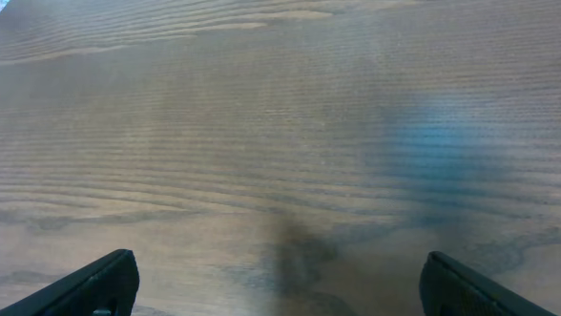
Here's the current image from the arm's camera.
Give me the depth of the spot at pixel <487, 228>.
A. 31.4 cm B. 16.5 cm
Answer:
B
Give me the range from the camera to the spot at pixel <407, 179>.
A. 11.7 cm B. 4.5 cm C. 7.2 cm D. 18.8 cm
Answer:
D
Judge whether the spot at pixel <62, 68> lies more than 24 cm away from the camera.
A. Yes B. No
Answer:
A
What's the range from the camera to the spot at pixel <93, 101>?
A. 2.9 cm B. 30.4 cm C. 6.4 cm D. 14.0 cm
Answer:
B
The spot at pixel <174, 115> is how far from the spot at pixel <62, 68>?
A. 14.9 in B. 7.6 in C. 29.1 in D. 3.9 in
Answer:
B
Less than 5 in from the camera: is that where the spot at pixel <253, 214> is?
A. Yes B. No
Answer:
B
